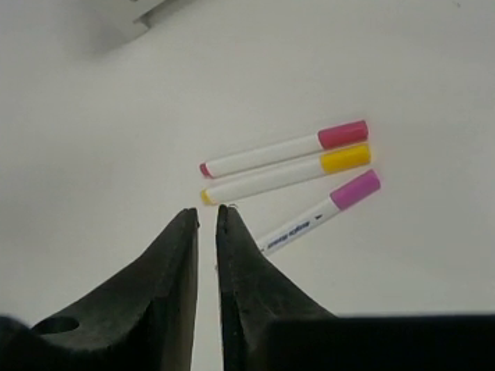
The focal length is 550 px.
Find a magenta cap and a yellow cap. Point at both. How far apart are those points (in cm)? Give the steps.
Magenta cap: at (355, 191), depth: about 33.2 cm
Yellow cap: at (355, 156), depth: about 33.9 cm
Difference across the image: about 2.1 cm
Depth difference = 33.9 - 33.2 = 0.7 cm
Total distance = sqrt(difference across the image^2 + depth difference^2) = sqrt(2.1^2 + 0.7^2) = 2.2 cm
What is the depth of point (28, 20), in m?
0.588
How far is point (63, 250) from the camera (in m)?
0.452
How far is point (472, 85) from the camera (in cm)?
32.4
